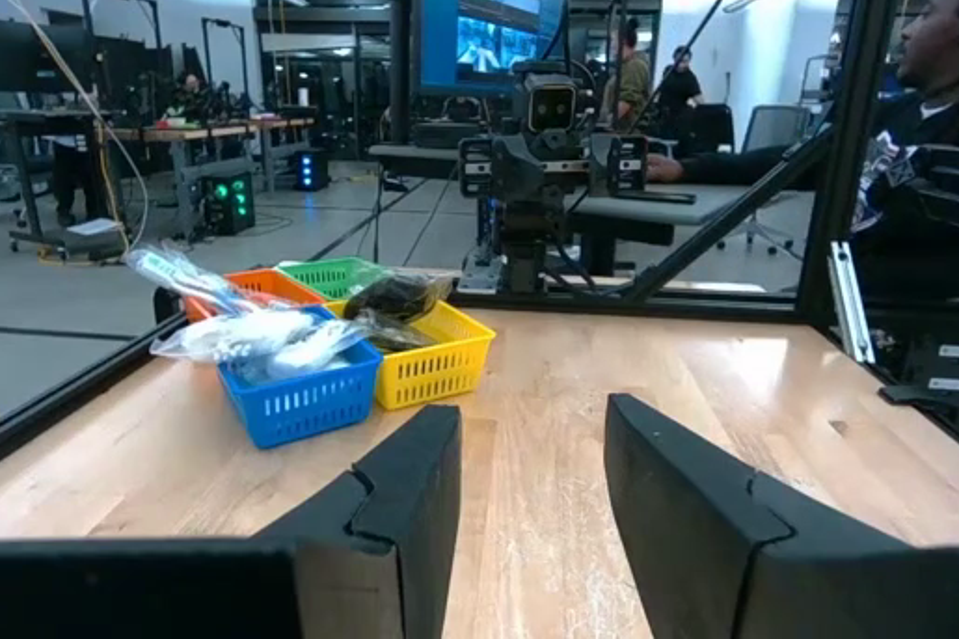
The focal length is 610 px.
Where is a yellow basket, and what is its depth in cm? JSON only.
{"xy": [438, 371], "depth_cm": 52.4}
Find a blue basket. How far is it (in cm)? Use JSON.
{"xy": [297, 407], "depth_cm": 45.1}
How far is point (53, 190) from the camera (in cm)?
439.8
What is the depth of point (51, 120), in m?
4.084
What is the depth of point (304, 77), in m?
5.314
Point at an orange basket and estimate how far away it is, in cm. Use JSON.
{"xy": [265, 282], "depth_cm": 69.5}
